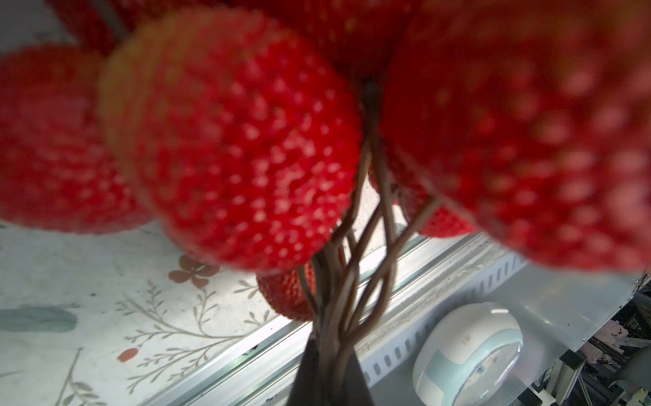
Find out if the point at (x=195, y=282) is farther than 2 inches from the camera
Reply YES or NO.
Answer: YES
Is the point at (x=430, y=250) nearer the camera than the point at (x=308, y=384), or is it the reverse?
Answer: The point at (x=308, y=384)
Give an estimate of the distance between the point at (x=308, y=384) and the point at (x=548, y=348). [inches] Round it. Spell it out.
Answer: Twenty-two inches
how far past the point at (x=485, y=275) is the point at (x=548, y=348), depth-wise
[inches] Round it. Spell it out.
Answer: Eight inches
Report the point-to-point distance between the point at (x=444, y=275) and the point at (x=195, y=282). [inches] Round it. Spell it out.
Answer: Seven inches
